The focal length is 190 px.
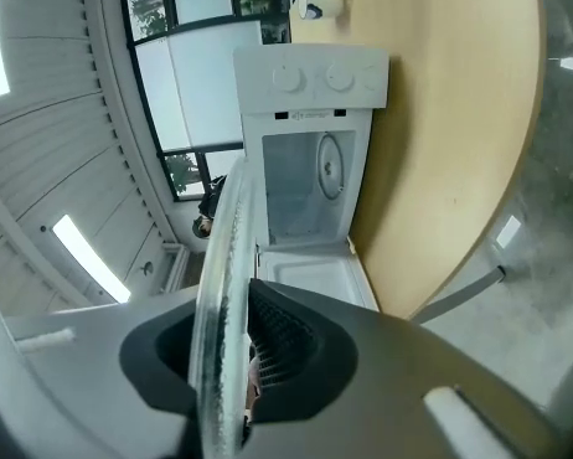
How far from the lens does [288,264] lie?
457 mm

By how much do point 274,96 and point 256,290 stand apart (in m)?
0.251

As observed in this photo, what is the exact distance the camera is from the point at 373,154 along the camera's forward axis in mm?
338

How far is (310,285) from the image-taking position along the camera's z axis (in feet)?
1.414

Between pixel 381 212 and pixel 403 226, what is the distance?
0.065m

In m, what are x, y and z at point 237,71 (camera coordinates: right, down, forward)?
(-0.057, -0.210, 0.189)

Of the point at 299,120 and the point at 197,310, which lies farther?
the point at 299,120

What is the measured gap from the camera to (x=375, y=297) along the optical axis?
0.410m

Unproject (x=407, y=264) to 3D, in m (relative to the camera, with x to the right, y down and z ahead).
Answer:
(0.202, 0.063, 0.303)

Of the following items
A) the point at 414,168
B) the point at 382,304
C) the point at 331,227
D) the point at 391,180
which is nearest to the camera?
the point at 414,168

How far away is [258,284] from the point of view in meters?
0.102

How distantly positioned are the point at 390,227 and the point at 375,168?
0.376 ft

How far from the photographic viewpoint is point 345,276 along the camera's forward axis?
440mm

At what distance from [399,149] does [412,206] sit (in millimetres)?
89

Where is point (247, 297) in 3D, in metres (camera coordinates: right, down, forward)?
(-0.021, 0.038, 0.103)

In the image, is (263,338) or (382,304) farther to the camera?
(382,304)

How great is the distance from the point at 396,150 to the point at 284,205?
0.408 meters

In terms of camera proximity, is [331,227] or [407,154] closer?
[407,154]

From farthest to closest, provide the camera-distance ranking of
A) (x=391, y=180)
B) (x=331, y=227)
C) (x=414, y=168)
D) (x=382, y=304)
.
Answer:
(x=331, y=227) > (x=382, y=304) > (x=391, y=180) > (x=414, y=168)

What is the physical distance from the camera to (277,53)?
0.182 meters

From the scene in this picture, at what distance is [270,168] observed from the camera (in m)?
0.602

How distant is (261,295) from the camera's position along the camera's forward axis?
0.095m

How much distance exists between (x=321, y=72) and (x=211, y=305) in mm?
294
